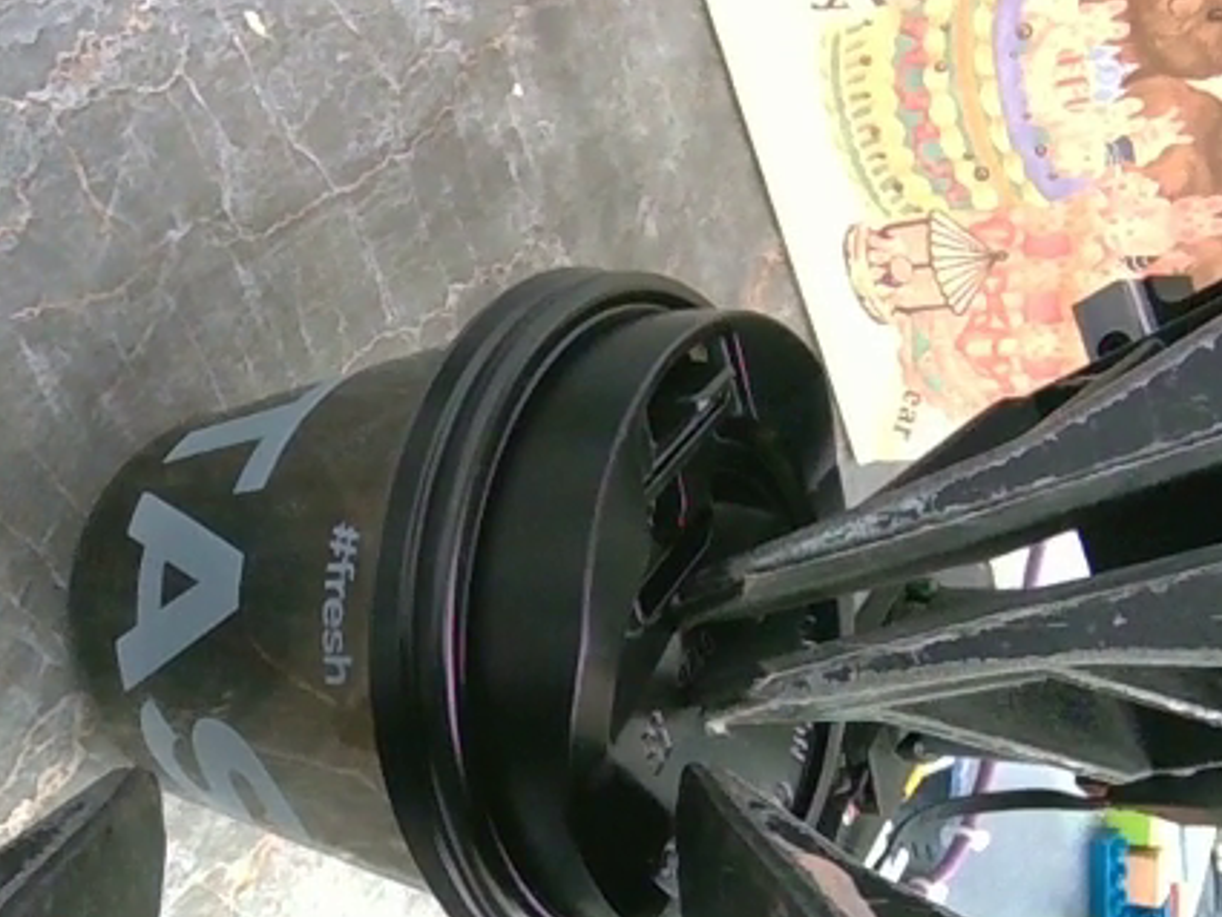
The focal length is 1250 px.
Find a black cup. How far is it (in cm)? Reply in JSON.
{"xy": [389, 553], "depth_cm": 13.5}
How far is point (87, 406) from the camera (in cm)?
20.2
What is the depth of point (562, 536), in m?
0.13
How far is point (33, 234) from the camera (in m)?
0.19
